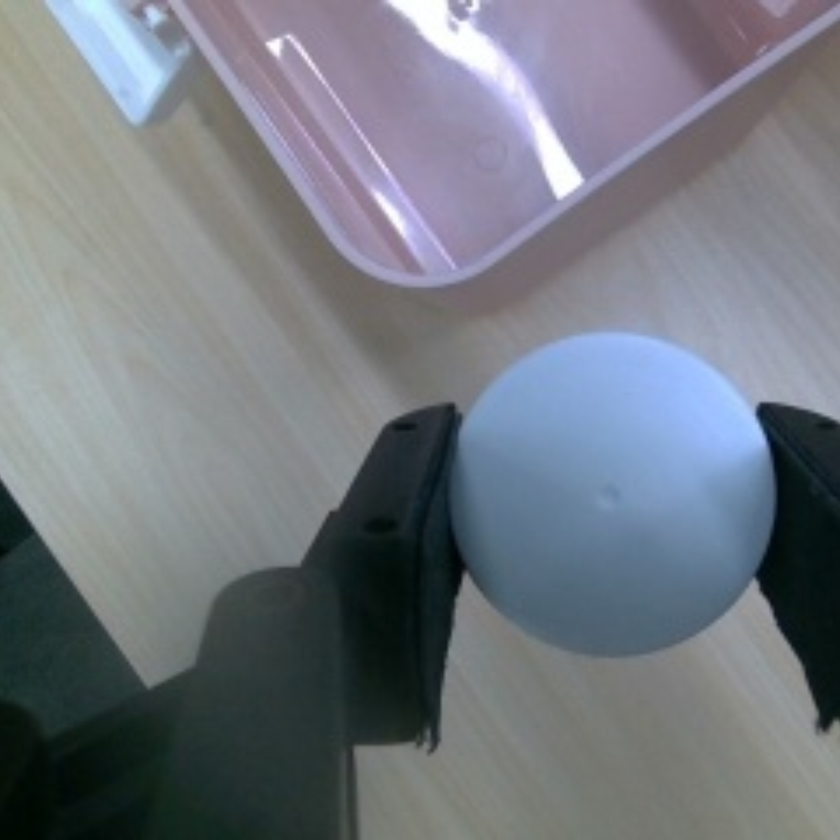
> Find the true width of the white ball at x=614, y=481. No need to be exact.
Probably around 4 cm.
